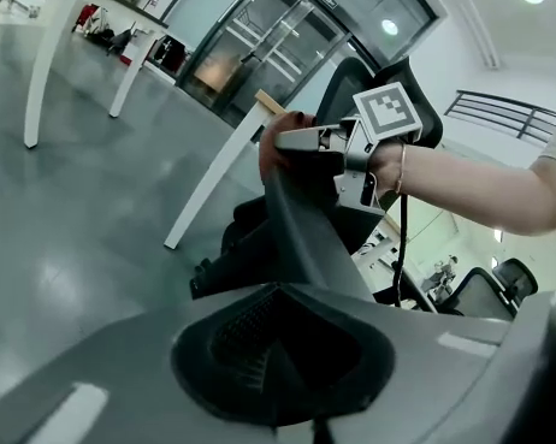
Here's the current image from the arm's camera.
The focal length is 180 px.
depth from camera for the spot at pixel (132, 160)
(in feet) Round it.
About 3 ft.

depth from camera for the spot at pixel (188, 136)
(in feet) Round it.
About 5 ft.

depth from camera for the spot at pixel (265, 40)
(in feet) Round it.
About 6 ft.

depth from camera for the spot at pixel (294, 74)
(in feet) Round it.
About 8 ft.

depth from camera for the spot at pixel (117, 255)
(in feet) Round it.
About 2 ft.

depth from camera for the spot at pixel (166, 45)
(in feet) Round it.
About 6 ft.

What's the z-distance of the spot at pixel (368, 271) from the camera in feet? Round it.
I'd estimate 11 ft.

